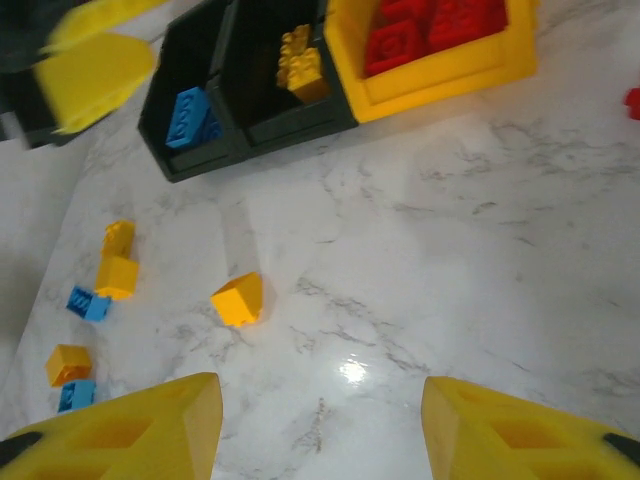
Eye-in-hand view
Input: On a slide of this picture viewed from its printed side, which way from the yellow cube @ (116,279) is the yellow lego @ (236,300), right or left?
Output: Right
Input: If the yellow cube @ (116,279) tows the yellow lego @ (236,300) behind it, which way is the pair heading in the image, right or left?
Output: Left
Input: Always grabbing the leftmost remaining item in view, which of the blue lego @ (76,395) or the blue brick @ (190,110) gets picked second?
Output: The blue brick
